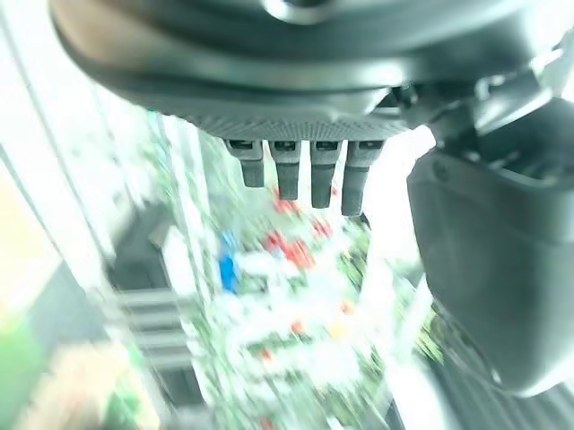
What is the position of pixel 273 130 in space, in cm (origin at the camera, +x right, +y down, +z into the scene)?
(-0.7, -2.4, 7.2)

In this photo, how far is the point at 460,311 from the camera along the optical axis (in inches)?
2.99

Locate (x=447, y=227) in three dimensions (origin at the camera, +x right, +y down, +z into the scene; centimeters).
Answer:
(3.6, 0.1, 6.7)

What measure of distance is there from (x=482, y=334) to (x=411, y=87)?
0.066m

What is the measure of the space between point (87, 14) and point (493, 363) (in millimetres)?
119

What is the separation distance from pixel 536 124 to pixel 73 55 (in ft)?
0.287

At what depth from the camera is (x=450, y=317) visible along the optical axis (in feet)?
0.263

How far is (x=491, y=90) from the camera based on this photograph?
5.0cm

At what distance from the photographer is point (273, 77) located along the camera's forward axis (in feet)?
0.162

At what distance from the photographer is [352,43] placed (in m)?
0.044

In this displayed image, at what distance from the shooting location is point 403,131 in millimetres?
70

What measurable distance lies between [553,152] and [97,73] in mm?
87

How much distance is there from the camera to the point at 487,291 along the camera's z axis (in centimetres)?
6.6

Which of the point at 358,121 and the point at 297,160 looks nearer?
the point at 358,121

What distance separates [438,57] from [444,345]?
0.084 metres

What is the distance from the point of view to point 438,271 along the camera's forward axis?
0.077m

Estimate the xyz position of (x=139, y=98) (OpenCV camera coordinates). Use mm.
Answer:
(-33, -25, 55)

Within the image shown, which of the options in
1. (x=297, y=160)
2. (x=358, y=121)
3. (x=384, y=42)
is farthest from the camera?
(x=297, y=160)

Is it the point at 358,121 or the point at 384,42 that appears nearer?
the point at 384,42

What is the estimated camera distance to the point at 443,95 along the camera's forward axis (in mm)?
53

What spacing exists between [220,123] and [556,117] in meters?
0.069

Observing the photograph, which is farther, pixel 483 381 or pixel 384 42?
pixel 483 381

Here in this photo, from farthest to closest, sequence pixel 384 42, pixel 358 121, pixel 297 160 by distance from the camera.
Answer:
pixel 297 160 → pixel 358 121 → pixel 384 42
